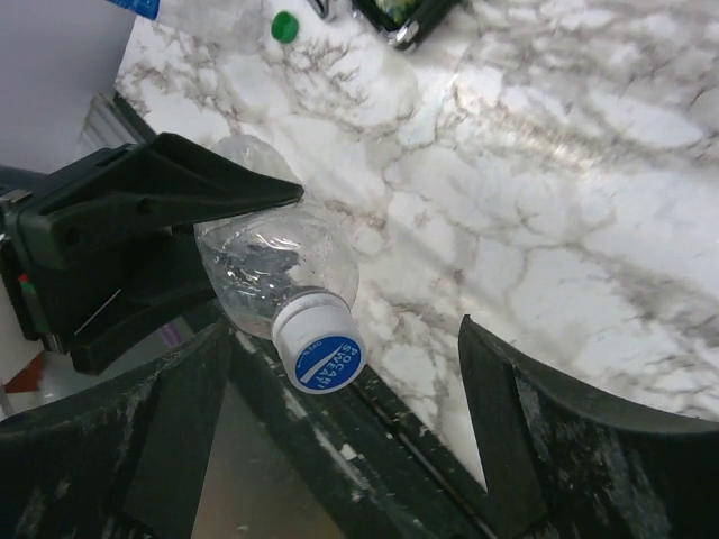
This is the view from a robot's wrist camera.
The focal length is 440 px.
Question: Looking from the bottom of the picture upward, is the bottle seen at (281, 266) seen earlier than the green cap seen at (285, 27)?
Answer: yes

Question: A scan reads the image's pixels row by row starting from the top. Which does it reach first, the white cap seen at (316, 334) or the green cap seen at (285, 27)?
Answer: the green cap

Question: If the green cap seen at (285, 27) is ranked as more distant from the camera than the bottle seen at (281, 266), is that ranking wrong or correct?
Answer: correct

